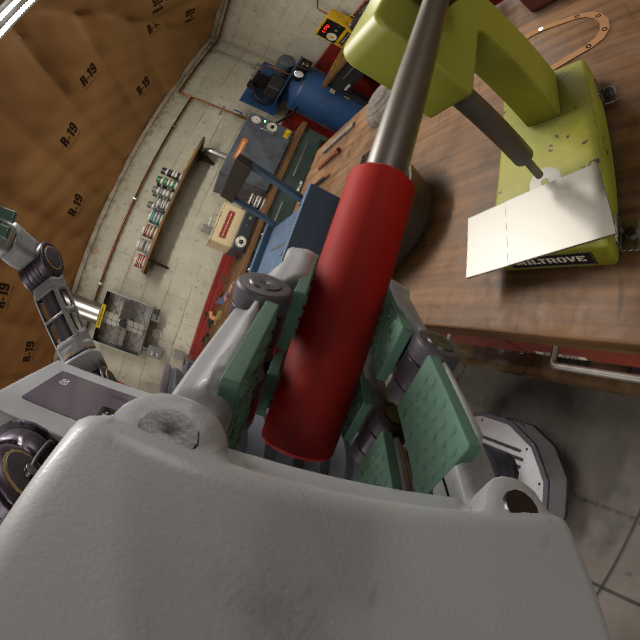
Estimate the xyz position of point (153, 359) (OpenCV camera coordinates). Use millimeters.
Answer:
(-1464, 347, 2635)

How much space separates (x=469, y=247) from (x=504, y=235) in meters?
0.05

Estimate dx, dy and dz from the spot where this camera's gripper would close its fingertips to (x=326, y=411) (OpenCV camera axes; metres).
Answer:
(-0.001, 0.023, -0.025)

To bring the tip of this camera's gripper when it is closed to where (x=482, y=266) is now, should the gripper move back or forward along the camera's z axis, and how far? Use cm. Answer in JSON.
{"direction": "forward", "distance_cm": 18.3}

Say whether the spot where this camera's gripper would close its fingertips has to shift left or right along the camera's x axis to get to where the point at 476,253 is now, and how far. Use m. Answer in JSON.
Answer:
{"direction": "right", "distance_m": 0.165}

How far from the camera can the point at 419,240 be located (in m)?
0.50

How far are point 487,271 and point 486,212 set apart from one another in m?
0.08

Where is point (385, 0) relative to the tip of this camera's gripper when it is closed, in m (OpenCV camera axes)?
(0.041, -0.226, 0.019)

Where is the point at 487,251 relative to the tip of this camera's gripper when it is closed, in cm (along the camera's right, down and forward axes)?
(17.2, -7.8, 18.1)

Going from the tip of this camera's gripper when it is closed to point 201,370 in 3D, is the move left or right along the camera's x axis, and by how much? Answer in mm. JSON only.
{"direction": "left", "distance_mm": 25}

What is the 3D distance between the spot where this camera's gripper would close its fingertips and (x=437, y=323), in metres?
0.32

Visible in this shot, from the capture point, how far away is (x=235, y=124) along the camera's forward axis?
2793mm

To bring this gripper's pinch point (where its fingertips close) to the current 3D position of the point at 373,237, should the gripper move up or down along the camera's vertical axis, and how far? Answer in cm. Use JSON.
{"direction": "up", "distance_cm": 3.5}

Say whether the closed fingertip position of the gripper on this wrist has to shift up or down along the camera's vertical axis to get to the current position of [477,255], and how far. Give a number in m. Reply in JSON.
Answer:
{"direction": "up", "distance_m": 0.076}

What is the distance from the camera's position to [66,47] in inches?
42.79

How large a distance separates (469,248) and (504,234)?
4.8 cm

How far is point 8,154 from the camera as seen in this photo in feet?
3.71

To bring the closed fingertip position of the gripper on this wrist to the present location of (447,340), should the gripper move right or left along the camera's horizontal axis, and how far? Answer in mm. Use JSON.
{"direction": "right", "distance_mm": 35}

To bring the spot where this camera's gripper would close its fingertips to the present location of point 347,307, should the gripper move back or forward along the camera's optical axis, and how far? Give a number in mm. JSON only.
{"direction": "back", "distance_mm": 23}

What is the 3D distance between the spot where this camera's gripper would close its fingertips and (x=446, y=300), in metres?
0.32
